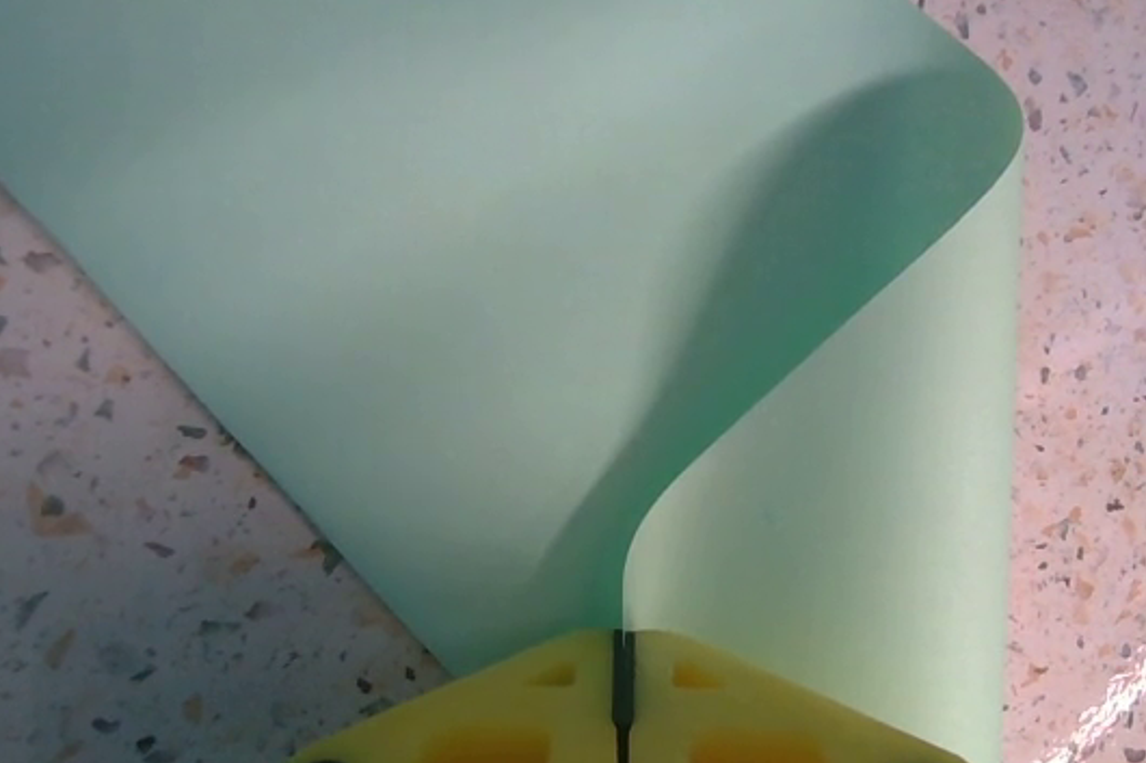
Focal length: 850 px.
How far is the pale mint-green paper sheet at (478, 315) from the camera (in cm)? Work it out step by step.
Real size ~ 10.2 cm
Edge pixels: (128, 315), (1015, 315)
Size in pixels = 1015 - 128 = 887 px
Distance = focal length * real size / size in pixels = 850 * 10.2 / 887 = 9.8 cm
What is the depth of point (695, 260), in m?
0.100
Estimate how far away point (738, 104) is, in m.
0.103
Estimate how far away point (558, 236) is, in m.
0.095
